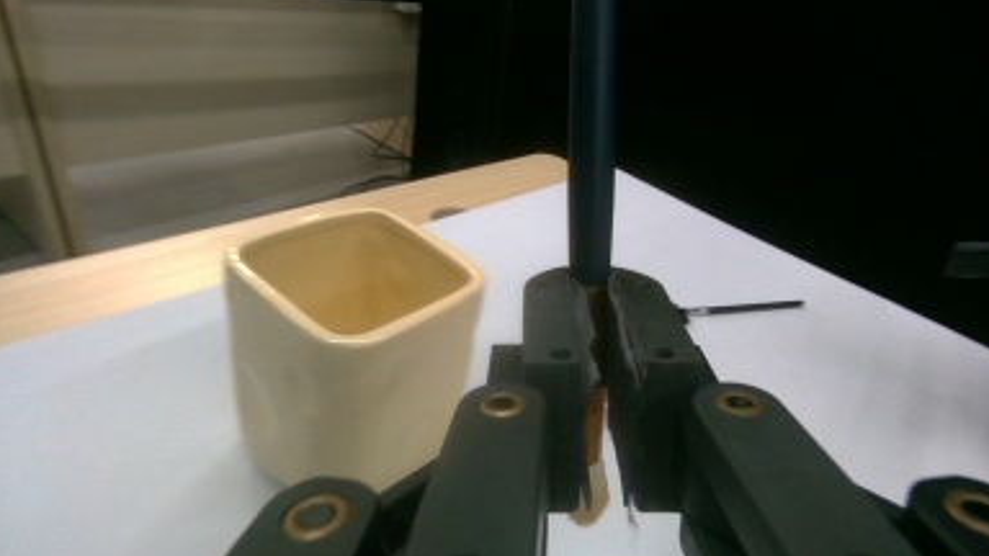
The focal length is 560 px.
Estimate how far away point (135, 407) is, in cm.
27.3
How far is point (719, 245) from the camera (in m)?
0.581
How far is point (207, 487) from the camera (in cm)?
24.8
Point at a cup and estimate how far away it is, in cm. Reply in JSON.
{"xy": [351, 292], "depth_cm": 28.0}
